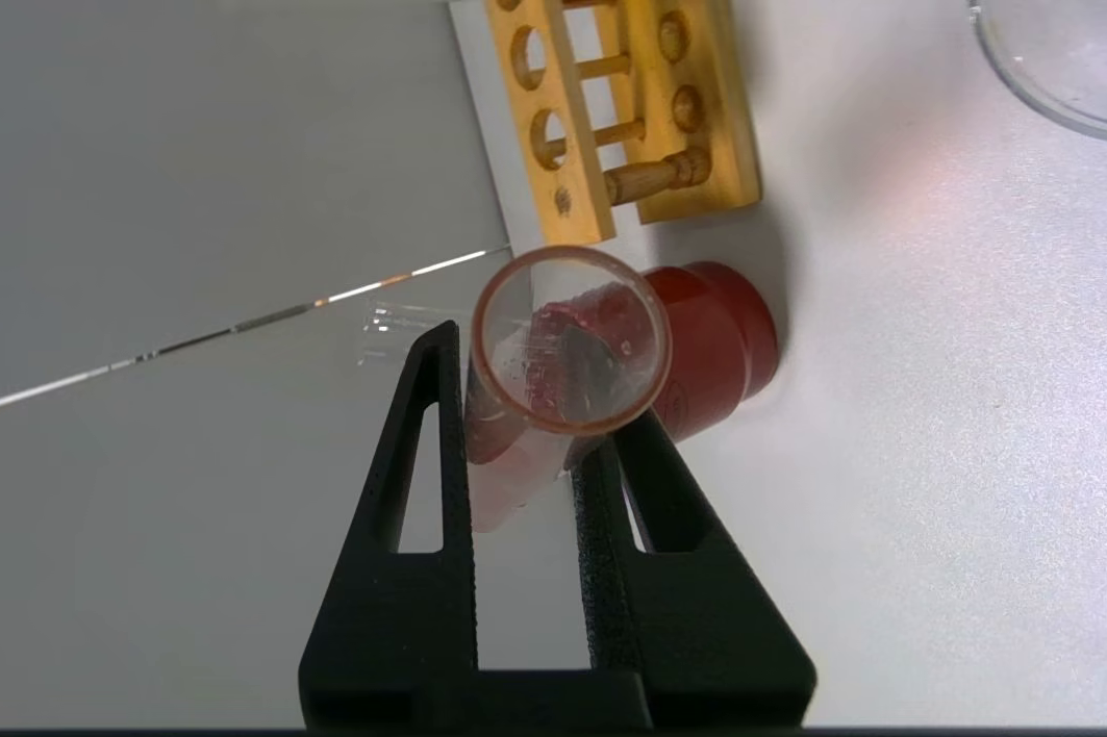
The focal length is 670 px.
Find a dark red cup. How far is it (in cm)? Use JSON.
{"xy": [716, 338], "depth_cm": 27.9}
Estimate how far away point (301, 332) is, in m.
0.425
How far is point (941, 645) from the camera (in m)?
0.279
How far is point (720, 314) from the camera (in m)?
0.283
